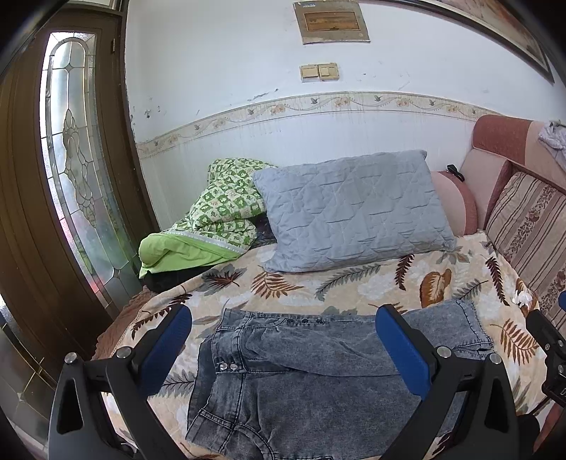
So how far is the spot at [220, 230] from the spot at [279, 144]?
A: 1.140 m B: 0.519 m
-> B
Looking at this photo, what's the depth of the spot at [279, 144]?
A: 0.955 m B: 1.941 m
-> A
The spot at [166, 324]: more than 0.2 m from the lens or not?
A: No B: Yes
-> A
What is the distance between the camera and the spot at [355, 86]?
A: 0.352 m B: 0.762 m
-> B
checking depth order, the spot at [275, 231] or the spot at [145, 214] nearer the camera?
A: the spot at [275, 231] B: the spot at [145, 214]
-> A
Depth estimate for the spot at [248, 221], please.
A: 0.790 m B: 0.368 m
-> A
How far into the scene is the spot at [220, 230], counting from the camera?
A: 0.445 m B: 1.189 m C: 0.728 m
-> C
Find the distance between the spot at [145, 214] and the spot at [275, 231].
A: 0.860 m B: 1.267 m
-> A
